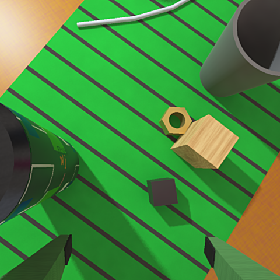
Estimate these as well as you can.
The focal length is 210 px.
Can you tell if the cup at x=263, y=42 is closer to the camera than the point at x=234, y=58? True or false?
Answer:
False
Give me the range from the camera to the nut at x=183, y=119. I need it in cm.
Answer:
21.2 cm
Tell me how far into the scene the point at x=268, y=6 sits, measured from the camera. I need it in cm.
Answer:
17.2 cm
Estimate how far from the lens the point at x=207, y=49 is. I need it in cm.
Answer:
23.4 cm
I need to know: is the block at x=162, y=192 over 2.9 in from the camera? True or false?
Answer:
True
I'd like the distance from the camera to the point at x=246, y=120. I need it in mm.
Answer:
231 mm
